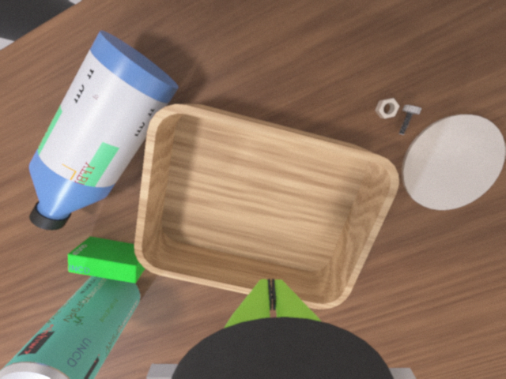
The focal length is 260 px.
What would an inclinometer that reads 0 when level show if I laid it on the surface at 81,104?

Around 14 deg.

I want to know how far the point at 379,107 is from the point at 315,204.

Around 11.1 centimeters.

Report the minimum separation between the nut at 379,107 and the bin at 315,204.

Around 3.2 centimeters.

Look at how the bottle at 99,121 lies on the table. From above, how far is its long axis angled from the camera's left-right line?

Around 51 deg.

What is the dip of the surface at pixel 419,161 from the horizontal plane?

Around 0 deg.

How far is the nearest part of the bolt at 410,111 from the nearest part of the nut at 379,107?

Around 0.6 centimeters.

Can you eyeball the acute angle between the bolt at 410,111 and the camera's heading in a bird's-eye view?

Around 11 deg.

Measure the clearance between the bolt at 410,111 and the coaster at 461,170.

Around 1.6 centimeters.

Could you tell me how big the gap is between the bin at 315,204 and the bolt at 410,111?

Around 3.1 centimeters.

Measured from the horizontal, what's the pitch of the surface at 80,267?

Around 0 deg.

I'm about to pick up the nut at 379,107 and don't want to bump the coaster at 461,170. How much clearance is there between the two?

Around 3.5 centimeters.

